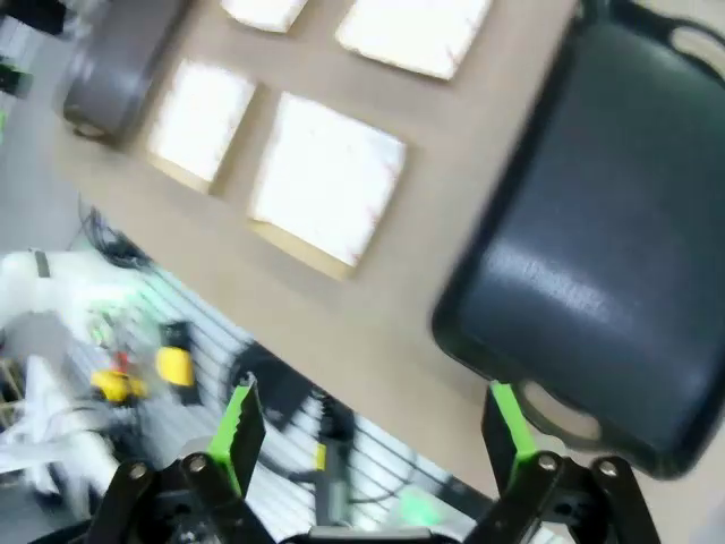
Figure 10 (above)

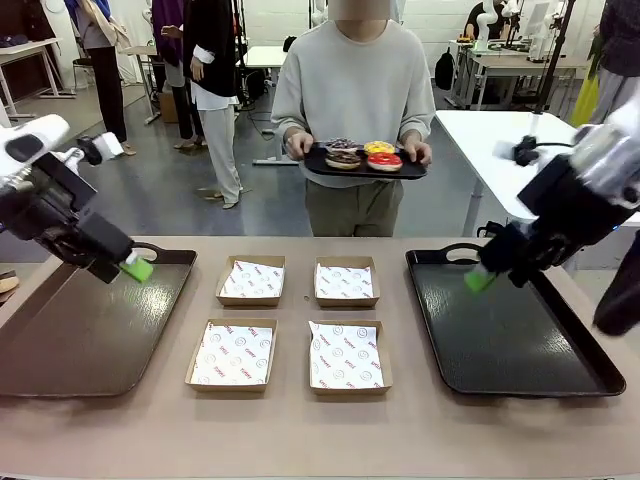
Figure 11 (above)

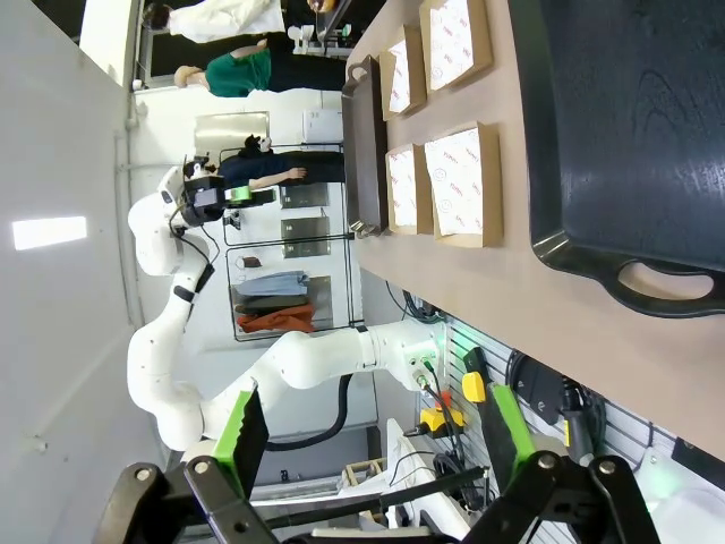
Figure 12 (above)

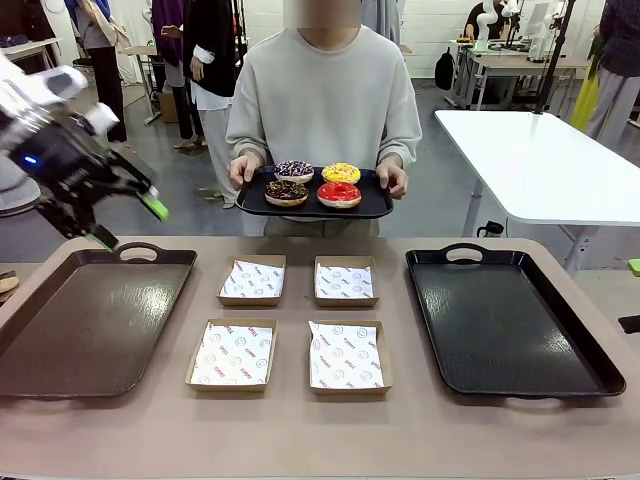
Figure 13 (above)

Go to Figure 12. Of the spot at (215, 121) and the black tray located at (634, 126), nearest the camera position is the black tray located at (634, 126).
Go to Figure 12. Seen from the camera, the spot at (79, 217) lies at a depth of 258.9 centimetres.
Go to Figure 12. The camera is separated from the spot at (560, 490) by 8.4 centimetres.
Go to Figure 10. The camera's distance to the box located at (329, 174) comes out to 40.8 centimetres.
